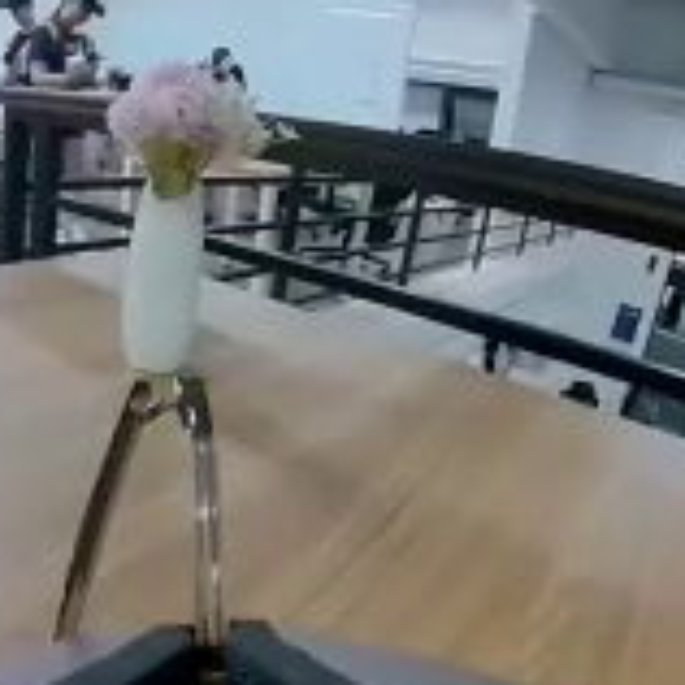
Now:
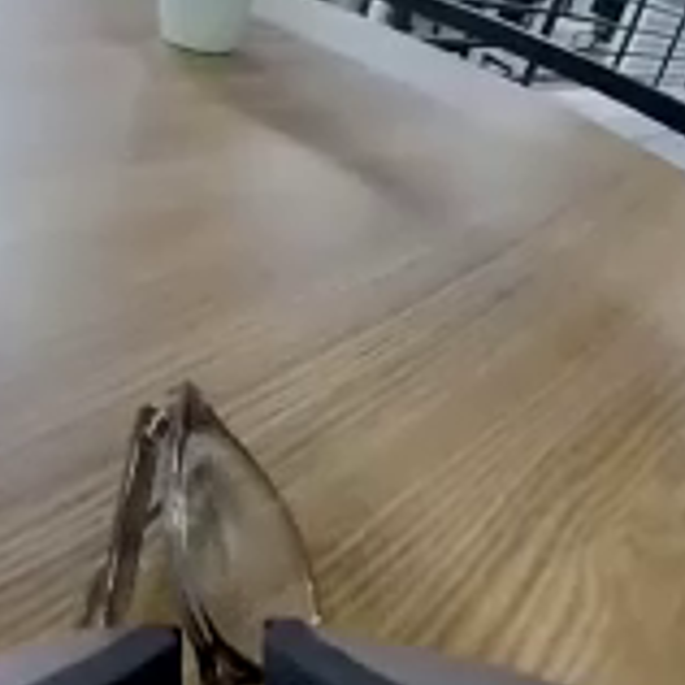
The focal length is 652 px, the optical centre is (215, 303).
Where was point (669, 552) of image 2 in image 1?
out of view
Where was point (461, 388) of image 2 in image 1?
[387, 616]
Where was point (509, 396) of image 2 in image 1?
[416, 615]
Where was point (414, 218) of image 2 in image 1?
[339, 500]
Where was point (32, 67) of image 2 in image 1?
[46, 412]
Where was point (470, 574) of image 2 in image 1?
out of view
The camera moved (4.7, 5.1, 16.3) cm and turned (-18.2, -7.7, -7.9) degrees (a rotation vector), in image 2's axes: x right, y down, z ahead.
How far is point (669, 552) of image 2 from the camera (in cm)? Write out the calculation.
Same point in image 1: out of view, so can't triangulate
Depth ≈ 16.4 cm
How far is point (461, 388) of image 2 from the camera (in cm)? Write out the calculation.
Same point in image 1: (387, 616)
Lens distortion: too large to triangulate
Depth ≈ 21.0 cm
